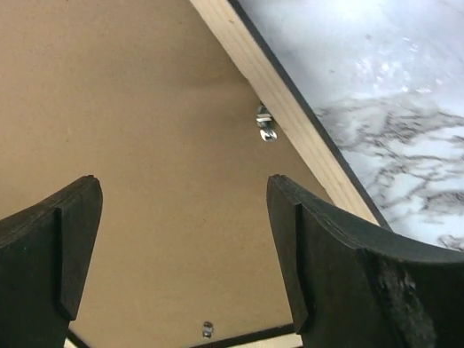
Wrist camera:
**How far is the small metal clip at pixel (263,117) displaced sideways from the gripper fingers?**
Right: 0.042 m

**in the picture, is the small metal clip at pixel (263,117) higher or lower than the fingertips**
Higher

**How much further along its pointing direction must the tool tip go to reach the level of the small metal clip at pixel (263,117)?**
0.050 m

